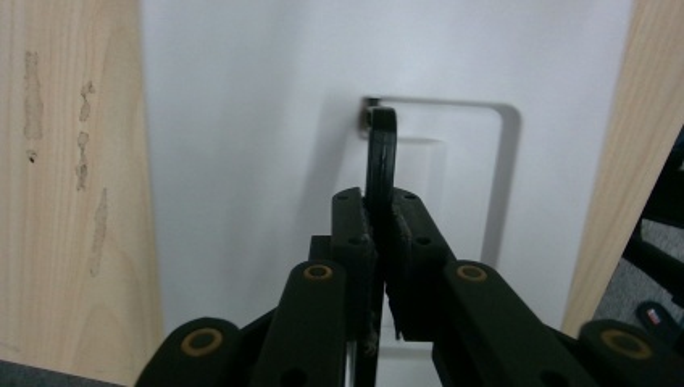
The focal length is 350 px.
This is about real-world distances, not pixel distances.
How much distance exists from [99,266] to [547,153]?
232 mm

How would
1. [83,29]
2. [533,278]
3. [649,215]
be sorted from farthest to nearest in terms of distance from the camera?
[649,215]
[533,278]
[83,29]

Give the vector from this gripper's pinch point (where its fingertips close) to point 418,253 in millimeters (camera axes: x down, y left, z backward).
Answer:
(6, -7, 38)

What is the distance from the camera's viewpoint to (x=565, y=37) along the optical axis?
150 mm

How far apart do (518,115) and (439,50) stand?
47 millimetres

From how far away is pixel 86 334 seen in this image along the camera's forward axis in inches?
7.60

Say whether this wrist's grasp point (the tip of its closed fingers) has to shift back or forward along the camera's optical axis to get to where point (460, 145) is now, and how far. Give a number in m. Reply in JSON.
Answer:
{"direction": "forward", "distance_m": 0.049}

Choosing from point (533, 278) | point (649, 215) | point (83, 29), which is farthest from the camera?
point (649, 215)

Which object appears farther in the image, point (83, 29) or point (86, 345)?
point (86, 345)

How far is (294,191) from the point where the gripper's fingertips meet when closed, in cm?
6.6

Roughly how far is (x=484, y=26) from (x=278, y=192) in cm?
11.9

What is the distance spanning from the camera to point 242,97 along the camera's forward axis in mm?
160

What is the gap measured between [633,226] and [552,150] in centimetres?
5.7

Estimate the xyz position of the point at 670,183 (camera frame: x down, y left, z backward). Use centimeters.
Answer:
(-1.0, -30.0, -31.8)

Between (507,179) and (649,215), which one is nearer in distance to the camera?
(507,179)

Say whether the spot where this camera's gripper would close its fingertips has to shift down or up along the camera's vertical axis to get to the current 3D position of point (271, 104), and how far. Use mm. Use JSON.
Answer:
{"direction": "up", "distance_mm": 49}

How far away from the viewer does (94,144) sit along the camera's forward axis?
16.7cm

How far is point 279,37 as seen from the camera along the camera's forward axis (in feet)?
0.502

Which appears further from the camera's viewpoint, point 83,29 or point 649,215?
point 649,215

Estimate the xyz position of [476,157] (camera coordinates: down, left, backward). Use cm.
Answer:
(-1.7, -6.3, -16.4)

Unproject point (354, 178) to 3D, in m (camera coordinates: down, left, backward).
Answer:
(-0.007, -0.006, -0.167)

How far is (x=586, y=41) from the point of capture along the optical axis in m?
0.150

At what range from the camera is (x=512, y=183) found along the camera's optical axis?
16.6 centimetres

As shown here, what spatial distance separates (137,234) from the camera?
0.583 feet

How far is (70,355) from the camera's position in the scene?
19.7 centimetres

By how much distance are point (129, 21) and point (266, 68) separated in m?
0.063

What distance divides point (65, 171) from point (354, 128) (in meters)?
0.143
